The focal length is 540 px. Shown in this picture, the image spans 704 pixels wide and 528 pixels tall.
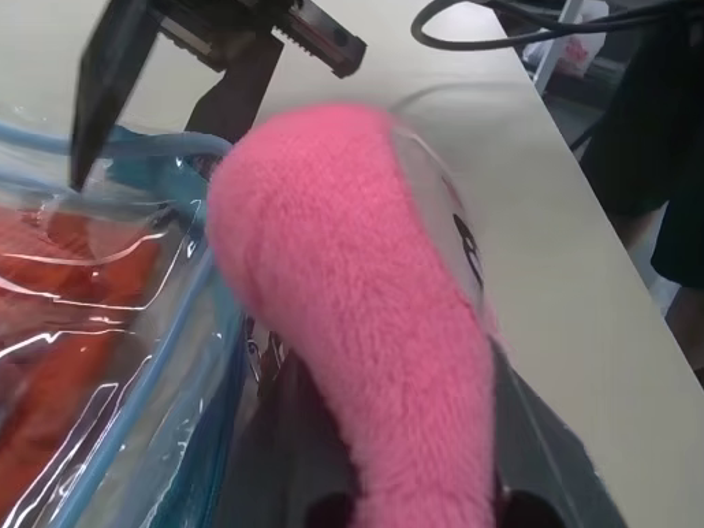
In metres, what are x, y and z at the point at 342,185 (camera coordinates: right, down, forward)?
(-0.001, -0.009, 0.066)

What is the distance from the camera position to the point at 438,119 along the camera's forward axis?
0.34 m

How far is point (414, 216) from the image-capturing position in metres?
0.07

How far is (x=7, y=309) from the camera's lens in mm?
129

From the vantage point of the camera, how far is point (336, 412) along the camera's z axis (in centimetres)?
6.0

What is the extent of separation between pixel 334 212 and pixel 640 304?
0.673ft

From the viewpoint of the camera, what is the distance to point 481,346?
64mm

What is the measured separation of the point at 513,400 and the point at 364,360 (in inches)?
0.75

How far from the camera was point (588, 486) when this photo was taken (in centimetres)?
6.1

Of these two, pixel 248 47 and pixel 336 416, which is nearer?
pixel 336 416

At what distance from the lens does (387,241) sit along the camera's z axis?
2.48 inches

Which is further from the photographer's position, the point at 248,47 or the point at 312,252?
the point at 248,47

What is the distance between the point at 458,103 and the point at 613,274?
166mm

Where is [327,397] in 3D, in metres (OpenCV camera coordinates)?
(-0.003, 0.015, 0.061)

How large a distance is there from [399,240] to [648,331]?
0.19m

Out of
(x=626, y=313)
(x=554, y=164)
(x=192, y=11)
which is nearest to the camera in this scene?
(x=192, y=11)

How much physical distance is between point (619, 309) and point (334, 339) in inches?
7.70

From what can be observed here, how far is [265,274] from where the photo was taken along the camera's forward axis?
0.07 metres

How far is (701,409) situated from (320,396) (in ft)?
0.58

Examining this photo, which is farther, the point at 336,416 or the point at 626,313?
the point at 626,313

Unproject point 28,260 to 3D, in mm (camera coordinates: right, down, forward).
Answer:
(-88, -1, 141)

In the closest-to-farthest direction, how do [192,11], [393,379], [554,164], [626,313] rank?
[393,379]
[192,11]
[626,313]
[554,164]

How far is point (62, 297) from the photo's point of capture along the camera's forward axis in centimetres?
13.6
